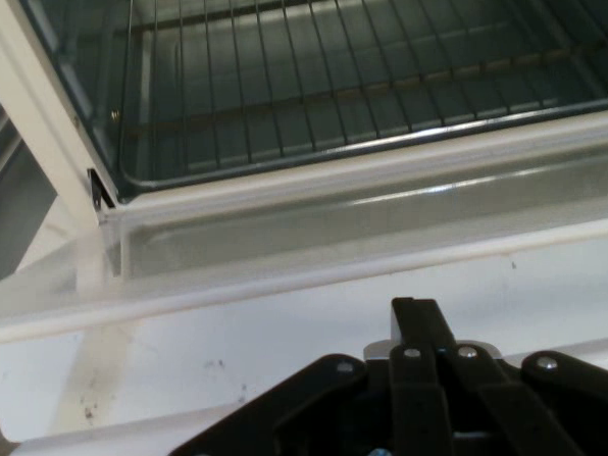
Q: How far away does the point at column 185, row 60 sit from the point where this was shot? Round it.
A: Somewhere near 55 centimeters.
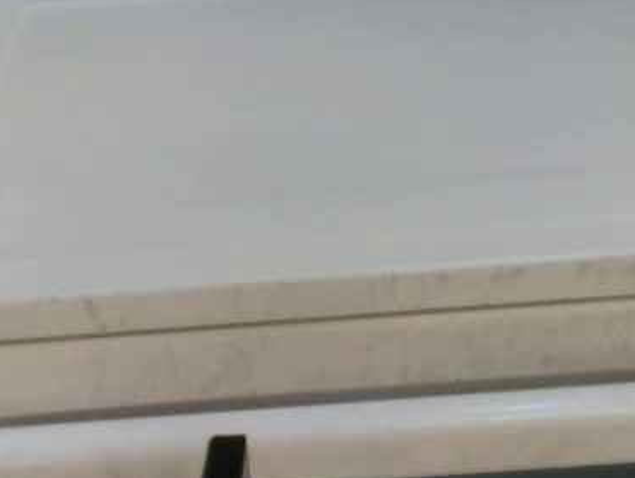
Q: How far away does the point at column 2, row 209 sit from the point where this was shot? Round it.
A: Somewhere near 37 centimeters.
